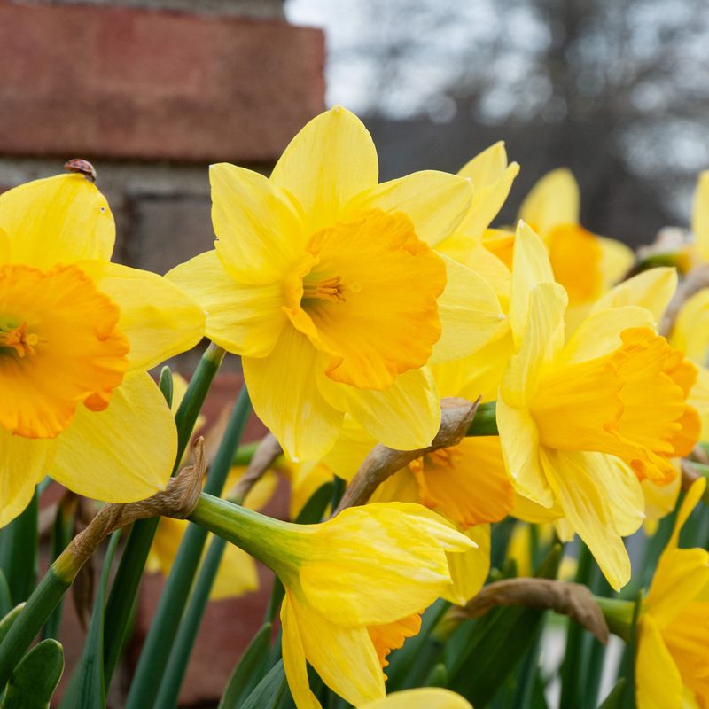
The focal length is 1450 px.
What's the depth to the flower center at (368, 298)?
About 0.378 metres.
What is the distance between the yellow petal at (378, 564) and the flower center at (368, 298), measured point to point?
roughly 0.078 metres
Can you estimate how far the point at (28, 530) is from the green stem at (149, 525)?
It comes to 0.083 metres.
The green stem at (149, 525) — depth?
0.376 metres, roughly.
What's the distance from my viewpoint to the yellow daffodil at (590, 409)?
It's 0.381 metres away.
